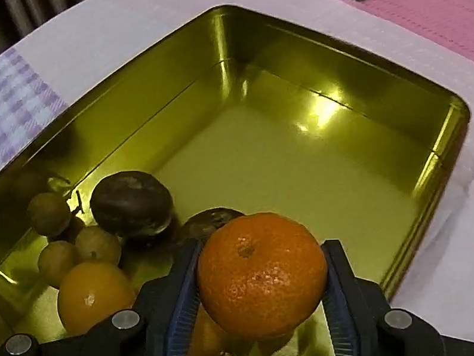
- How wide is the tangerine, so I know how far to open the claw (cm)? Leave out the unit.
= 3.9
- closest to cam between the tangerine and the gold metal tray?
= tangerine
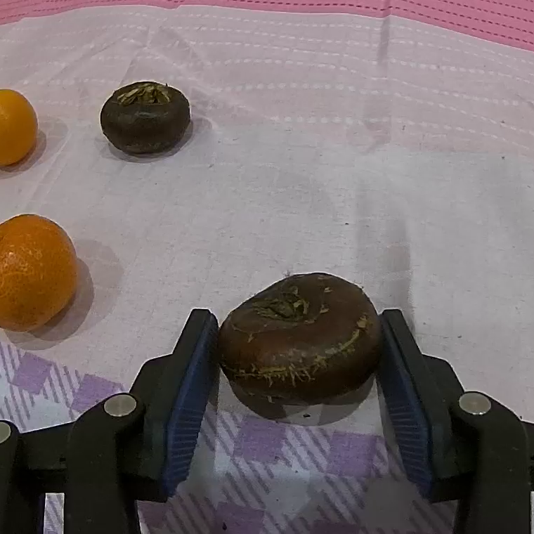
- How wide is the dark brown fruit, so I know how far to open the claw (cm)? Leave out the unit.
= 4.0
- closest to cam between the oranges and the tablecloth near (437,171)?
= oranges
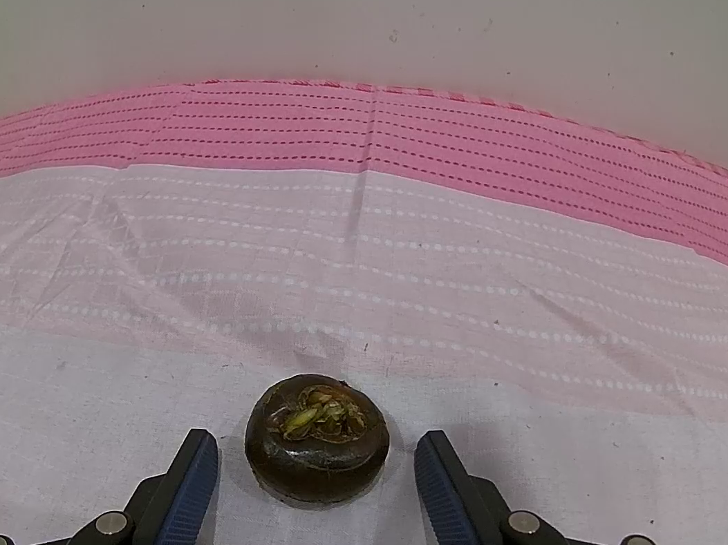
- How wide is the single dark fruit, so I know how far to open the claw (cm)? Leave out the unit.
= 3.7
